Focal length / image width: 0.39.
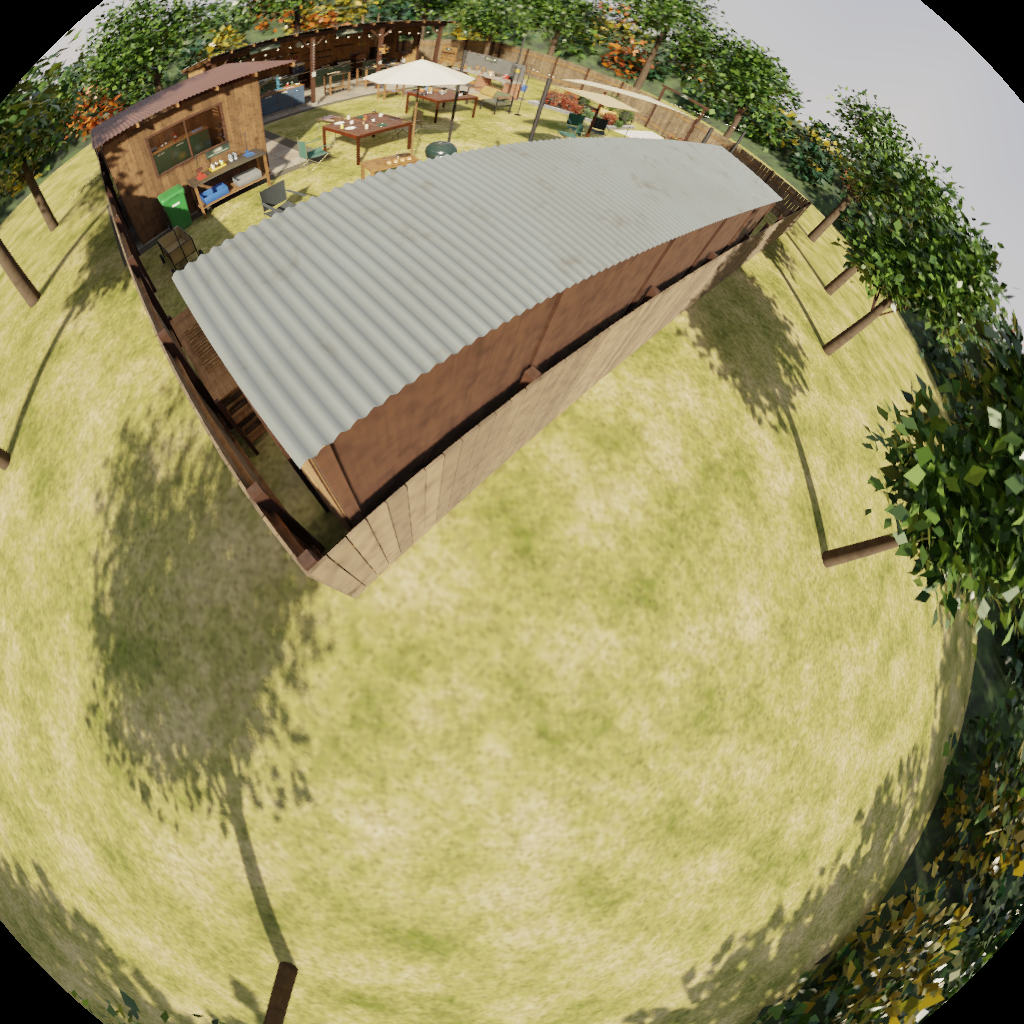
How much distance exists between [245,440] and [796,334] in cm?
1008.9

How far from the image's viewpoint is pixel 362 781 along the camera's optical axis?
9.250 ft

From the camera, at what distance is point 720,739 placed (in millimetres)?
3628

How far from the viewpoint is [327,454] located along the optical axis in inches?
54.96

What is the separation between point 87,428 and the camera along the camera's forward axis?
2.937 metres

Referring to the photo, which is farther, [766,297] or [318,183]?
[766,297]

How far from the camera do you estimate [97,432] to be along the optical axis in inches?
117.15

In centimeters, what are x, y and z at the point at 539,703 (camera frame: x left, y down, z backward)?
(-25.7, 179.2, -339.3)

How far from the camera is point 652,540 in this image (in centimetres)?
414.9

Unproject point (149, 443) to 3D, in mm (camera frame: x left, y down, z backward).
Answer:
(4207, -795, -3164)

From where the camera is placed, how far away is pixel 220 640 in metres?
2.878

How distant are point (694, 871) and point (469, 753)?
3.445 meters

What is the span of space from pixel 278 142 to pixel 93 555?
1002.4 centimetres

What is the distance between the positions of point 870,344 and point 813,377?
6.517 metres

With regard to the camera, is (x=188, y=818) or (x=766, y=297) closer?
(x=188, y=818)

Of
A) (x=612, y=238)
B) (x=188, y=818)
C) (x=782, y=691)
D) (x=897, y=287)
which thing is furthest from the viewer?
(x=897, y=287)

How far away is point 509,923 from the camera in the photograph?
8.322 ft

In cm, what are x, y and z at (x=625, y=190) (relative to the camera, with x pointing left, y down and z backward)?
(-88.0, -249.3, -225.9)

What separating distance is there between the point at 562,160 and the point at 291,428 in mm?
2830

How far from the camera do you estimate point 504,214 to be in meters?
1.795

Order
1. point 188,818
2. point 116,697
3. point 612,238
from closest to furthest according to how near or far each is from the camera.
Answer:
point 612,238 < point 188,818 < point 116,697

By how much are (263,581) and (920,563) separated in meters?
6.745

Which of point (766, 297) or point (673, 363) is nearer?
point (673, 363)
